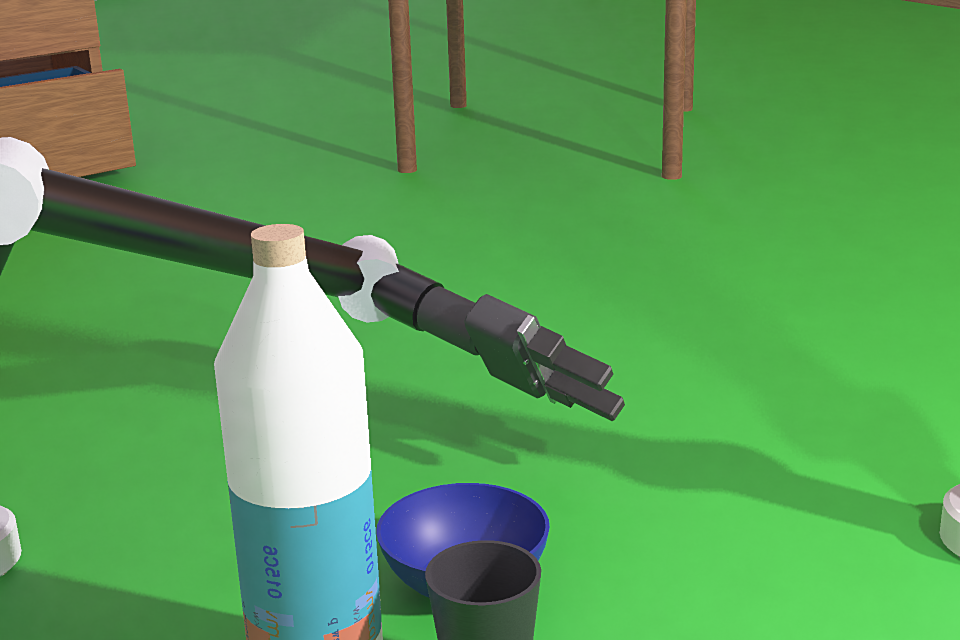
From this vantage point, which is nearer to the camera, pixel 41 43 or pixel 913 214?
pixel 913 214

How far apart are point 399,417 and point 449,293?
156mm

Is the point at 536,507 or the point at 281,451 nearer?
the point at 281,451

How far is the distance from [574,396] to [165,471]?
0.36 metres

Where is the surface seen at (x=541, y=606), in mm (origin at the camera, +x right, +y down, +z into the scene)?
(44, 203, 968)

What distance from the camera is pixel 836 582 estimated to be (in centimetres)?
98.5

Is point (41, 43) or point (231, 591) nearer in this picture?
point (231, 591)

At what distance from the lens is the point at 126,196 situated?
39.08 inches

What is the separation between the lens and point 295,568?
81.8cm

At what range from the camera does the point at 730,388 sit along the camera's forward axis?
4.209 ft

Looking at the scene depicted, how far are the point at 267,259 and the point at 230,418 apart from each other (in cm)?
9.8

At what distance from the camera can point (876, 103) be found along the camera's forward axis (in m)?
2.25

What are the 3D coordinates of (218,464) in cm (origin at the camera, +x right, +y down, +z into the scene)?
(-22.6, 12.5, 117.6)

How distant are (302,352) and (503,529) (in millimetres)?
312

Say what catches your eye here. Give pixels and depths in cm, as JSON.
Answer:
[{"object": "bowl", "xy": [455, 523], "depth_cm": 103.7}]

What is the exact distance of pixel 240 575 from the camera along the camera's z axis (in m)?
0.85

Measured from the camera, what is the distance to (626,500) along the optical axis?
110.0 cm

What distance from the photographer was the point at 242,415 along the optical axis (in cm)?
78.6
